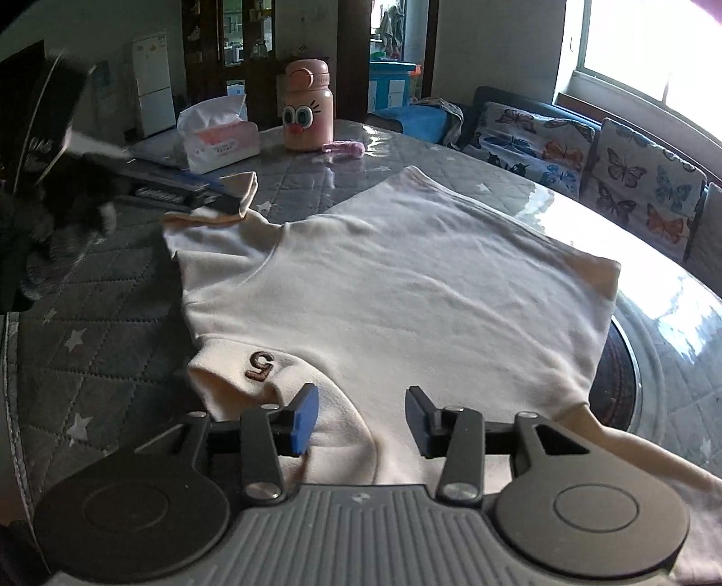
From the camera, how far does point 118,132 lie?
3.004 meters

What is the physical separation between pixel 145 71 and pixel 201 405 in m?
4.617

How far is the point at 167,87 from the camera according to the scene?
299.5 centimetres

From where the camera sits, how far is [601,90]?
1.435 meters

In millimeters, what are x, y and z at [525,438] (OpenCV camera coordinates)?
(41, 32, 72)

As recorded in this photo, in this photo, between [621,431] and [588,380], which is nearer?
[621,431]

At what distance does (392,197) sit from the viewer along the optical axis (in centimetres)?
35.6

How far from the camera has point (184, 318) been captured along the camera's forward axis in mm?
212

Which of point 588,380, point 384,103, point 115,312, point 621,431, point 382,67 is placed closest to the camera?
point 621,431

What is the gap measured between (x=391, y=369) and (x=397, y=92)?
3669 mm

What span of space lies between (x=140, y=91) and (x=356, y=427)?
4.631m

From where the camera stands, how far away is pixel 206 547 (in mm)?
39

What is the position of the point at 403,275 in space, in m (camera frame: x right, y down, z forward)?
(0.034, -0.030, 0.270)

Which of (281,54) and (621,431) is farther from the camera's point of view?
(281,54)

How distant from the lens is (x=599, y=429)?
0.507ft

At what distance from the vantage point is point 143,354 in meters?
0.202

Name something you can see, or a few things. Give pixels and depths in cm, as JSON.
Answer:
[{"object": "cream shirt", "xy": [396, 279], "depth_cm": 26.6}, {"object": "pink strap", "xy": [345, 148], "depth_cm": 46.4}, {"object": "tissue box", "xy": [221, 135], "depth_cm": 41.7}, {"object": "grey quilted table cover", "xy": [90, 324], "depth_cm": 21.8}]

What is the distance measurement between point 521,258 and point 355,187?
212 mm
